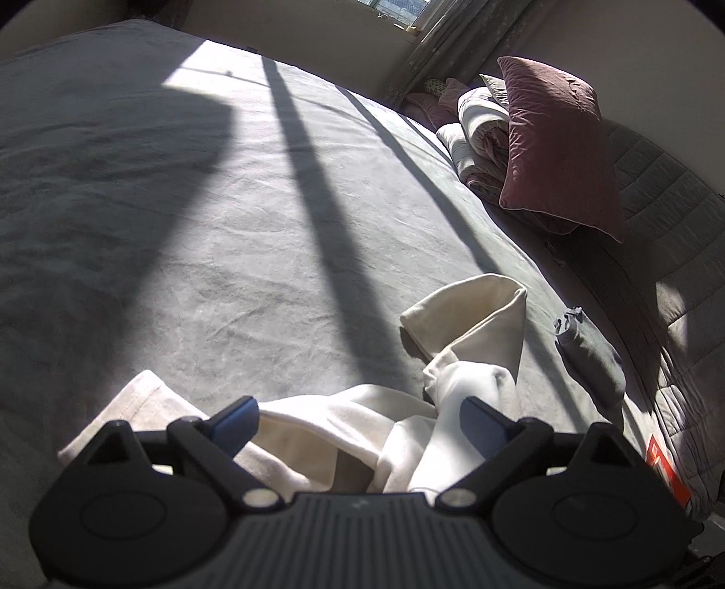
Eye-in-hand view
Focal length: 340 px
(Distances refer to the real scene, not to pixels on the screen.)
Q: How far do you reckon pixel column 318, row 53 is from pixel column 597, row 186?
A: ~1999 millimetres
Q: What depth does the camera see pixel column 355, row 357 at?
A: ~278 millimetres
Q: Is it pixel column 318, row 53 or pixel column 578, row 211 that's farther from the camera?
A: pixel column 318, row 53
